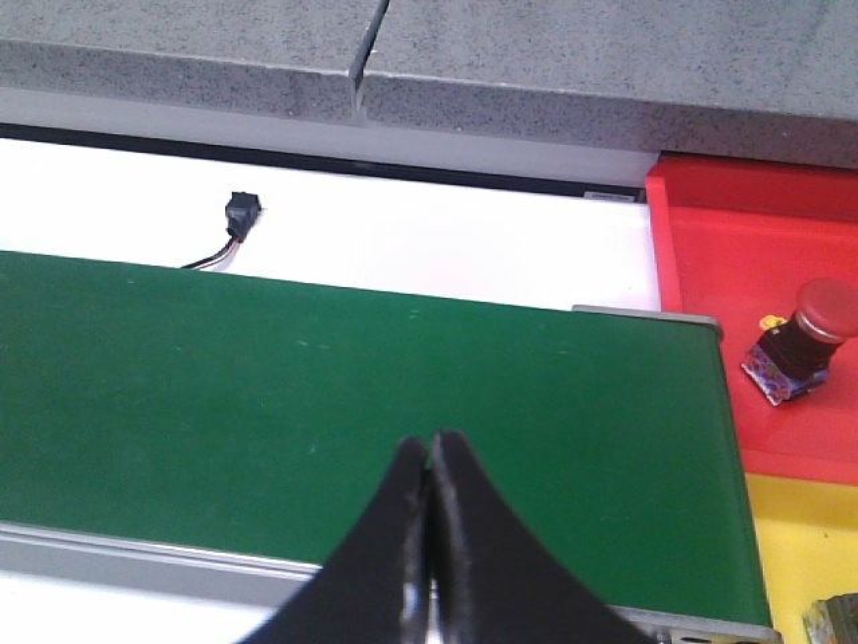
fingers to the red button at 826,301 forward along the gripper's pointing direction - 23.4 centimeters
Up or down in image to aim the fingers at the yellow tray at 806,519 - down
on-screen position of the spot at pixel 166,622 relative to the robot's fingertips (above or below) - below
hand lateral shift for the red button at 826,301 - 20.7 centimeters to the right
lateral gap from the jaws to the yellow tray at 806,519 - 19.6 centimeters to the right
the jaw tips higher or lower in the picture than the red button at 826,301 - lower
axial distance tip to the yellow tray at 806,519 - 19.2 centimeters
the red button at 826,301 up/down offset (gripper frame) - 5.0 centimeters down
